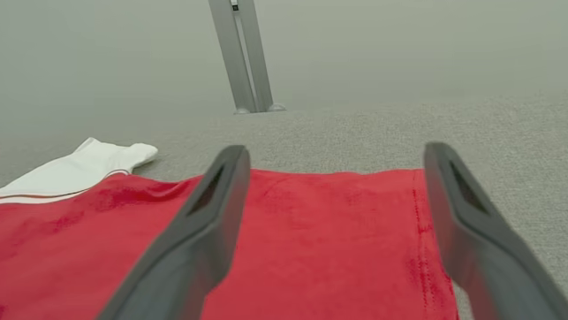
Q: Estimate how far from the lens the spot at (x=554, y=300) is. (in millimeters)
A: 65 millimeters
Q: depth from camera for the spot at (x=543, y=119)
(in millimeters)
A: 404 millimeters
Q: Could you estimate how far the spot at (x=401, y=221) is from the camera, in millimeters?
A: 291 millimeters
Q: depth from camera for the spot at (x=458, y=79)
(in millimeters)
A: 779 millimeters
Q: Which one is farther, camera-wise: the spot at (x=296, y=29) or the spot at (x=183, y=132)?
A: the spot at (x=296, y=29)
Q: Say the depth of the spot at (x=136, y=28). (in millimeters)
A: 818 millimeters
